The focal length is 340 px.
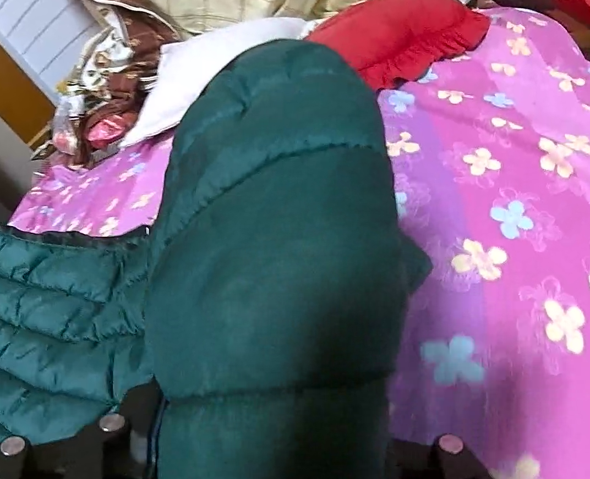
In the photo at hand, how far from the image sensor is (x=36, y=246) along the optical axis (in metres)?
0.241

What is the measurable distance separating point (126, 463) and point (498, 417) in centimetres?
19.8

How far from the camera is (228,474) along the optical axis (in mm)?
57

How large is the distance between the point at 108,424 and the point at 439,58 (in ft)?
1.815

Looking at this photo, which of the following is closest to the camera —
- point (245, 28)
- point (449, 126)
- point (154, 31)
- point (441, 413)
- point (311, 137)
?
point (311, 137)

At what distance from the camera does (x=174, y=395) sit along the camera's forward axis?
0.080 metres

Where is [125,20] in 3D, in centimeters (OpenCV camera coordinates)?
(-42.8, -63.8, 71.2)

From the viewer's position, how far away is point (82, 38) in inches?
34.19

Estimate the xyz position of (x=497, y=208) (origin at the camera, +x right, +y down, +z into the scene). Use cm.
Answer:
(17.4, -3.0, 24.9)

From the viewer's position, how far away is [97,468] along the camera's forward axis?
0.167 ft

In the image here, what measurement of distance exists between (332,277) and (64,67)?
139.8 centimetres

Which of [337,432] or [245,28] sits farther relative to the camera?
[245,28]

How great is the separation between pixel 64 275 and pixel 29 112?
1.377 m

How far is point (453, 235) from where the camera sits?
0.251m

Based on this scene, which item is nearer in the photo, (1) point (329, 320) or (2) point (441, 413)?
(1) point (329, 320)

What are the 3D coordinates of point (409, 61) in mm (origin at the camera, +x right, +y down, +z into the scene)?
(175, -254, 418)

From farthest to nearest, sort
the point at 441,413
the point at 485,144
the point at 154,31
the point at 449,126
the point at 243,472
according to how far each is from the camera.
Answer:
the point at 154,31
the point at 449,126
the point at 485,144
the point at 441,413
the point at 243,472

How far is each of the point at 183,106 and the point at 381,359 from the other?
63.4 centimetres

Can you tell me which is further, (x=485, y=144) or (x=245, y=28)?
(x=245, y=28)

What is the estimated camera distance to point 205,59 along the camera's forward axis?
604 mm

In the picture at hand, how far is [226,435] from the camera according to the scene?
0.063 m

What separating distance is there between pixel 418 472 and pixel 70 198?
0.863 meters

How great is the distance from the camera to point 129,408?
0.256 feet
